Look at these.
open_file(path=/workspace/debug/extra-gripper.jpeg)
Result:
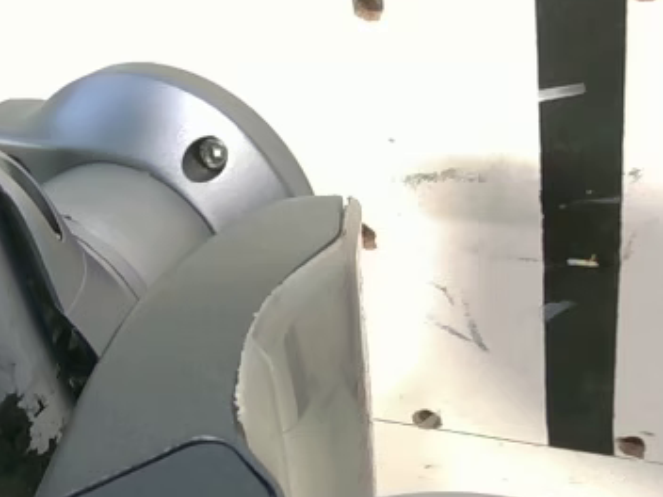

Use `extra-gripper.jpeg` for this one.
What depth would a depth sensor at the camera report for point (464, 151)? 0.195 metres
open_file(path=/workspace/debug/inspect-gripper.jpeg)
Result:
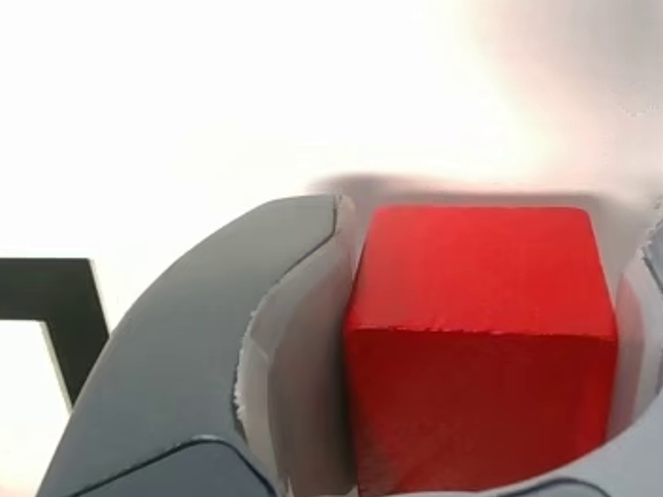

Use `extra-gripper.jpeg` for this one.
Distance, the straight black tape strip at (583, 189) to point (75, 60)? 0.156 metres
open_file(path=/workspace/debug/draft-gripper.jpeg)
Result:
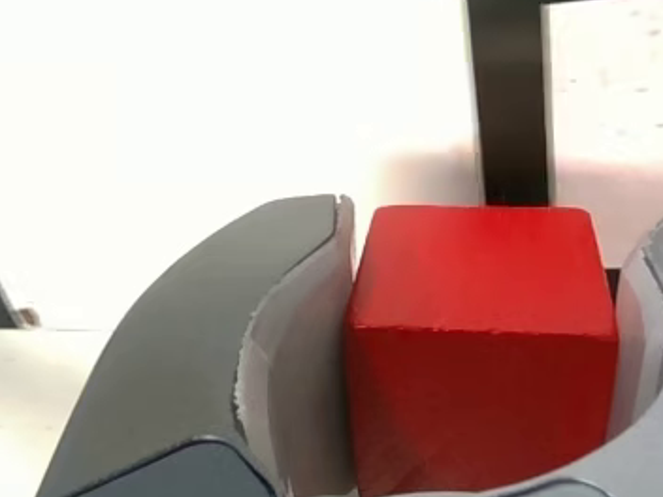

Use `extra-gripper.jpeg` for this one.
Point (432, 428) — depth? 0.249 metres
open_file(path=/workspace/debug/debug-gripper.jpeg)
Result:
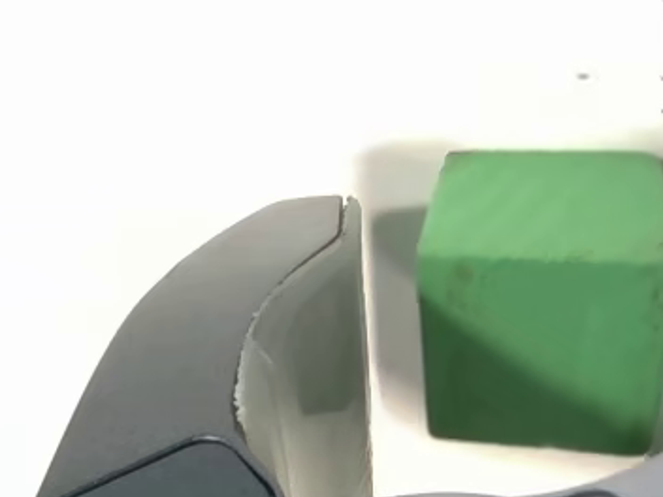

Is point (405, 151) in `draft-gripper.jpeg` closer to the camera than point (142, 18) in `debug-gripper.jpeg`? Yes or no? no
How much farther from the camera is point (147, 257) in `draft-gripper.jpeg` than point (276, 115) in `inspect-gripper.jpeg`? 0.085 metres
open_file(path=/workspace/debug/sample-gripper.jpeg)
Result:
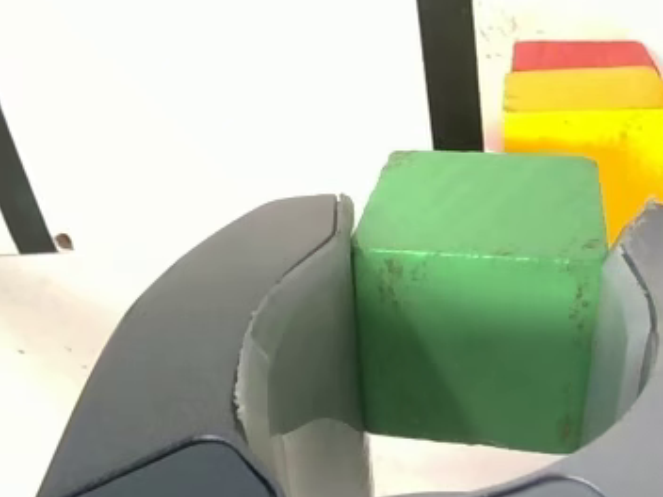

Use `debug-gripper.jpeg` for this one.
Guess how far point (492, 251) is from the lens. 0.113 metres
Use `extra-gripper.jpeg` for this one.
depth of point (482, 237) 0.206 metres
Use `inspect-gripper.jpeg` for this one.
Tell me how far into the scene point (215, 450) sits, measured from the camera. 0.074 metres
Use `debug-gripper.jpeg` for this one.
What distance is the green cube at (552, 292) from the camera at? 0.111 metres
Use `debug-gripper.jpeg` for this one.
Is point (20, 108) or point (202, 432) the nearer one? point (202, 432)
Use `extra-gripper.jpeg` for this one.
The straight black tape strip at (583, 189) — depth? 0.187 metres
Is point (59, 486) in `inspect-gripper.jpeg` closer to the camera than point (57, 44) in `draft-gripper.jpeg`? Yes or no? yes
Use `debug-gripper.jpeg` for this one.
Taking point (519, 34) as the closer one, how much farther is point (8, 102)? 0.039 metres
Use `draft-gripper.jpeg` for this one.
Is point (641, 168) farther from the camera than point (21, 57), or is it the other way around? point (21, 57)
